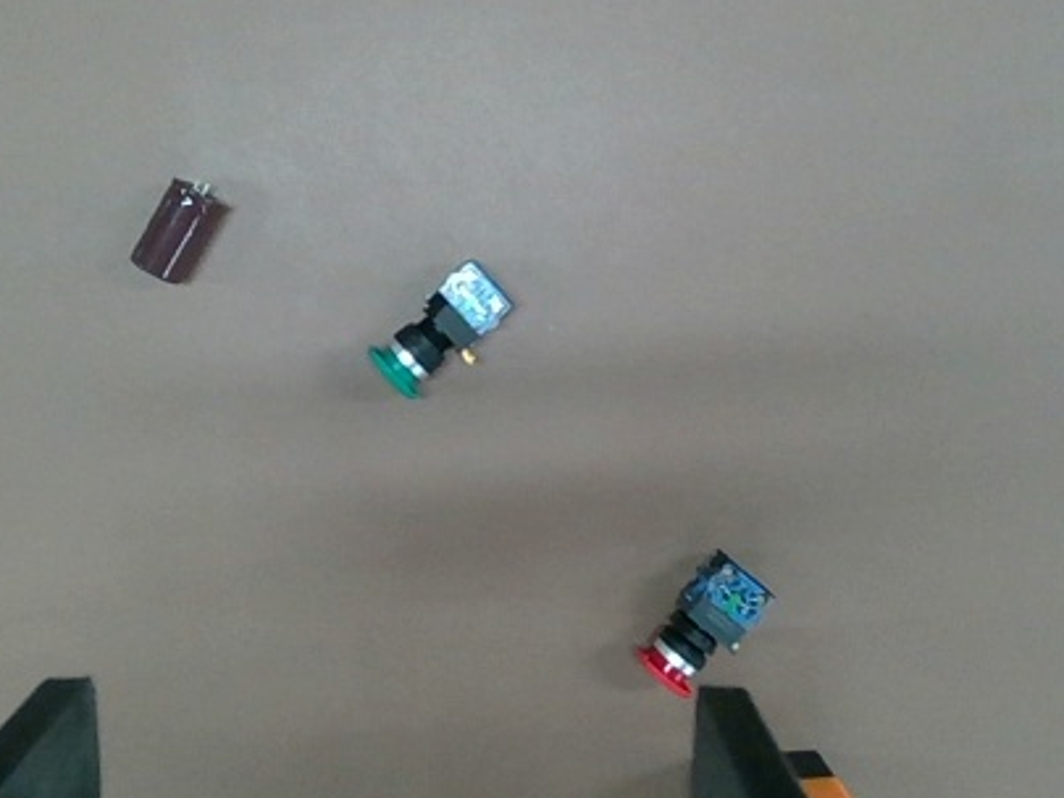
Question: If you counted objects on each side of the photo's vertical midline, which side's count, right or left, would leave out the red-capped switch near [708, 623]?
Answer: Left

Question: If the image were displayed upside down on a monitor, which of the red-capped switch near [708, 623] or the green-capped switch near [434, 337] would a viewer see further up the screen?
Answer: The red-capped switch

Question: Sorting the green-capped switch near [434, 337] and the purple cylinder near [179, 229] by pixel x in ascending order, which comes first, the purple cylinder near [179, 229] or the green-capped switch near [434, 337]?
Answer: The purple cylinder

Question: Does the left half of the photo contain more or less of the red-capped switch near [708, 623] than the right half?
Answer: Less

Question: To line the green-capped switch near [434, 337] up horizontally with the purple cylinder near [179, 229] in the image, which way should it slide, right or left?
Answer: Left

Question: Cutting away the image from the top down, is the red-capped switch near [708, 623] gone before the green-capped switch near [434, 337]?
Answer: No

